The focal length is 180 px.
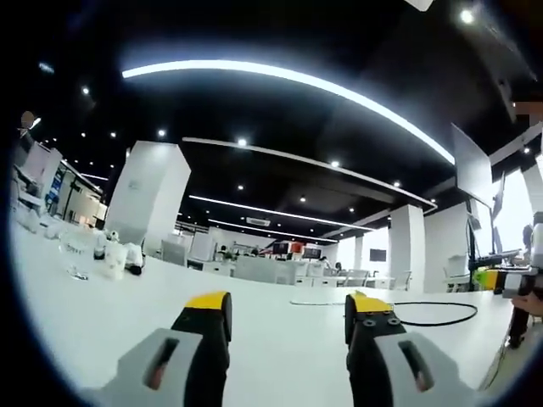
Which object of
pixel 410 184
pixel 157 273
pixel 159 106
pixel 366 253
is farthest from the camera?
pixel 366 253

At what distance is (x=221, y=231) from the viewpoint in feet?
17.89

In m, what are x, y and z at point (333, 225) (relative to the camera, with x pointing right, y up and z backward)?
(1.636, -0.597, -5.838)

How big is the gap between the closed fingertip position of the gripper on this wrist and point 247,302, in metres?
0.43

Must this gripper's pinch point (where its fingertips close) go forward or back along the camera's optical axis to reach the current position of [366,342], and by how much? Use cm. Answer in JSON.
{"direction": "back", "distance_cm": 6.6}

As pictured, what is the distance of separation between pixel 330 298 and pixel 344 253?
5868 millimetres

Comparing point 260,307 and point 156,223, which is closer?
point 260,307

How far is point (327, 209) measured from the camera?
5249mm

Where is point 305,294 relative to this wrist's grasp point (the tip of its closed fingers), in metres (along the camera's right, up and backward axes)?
(0.099, -0.349, -0.634)

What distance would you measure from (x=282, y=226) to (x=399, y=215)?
3.60 meters

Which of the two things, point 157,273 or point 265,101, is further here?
point 265,101

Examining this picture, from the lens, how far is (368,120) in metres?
2.20

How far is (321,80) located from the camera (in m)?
1.40

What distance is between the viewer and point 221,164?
3.70 meters

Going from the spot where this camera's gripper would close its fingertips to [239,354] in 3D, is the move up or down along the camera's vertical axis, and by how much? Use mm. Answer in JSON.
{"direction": "down", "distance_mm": 134}

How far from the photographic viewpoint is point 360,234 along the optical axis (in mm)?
6147

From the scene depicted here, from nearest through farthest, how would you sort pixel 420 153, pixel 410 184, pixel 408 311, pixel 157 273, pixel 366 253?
pixel 408 311, pixel 157 273, pixel 420 153, pixel 410 184, pixel 366 253

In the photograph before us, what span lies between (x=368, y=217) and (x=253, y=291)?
5.63 metres

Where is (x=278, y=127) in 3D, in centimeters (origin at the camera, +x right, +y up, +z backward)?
(-8.5, 127.4, -263.8)

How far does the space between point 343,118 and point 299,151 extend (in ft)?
3.46

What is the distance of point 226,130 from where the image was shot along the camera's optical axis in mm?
2755

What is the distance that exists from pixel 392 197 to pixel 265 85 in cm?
384.4

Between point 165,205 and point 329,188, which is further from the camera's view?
point 329,188

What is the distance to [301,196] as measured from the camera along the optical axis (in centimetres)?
462.1

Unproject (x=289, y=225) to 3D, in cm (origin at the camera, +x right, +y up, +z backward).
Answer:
(18.4, -55.3, -583.4)

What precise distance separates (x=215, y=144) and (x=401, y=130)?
3.23 m

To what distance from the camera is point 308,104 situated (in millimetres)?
2160
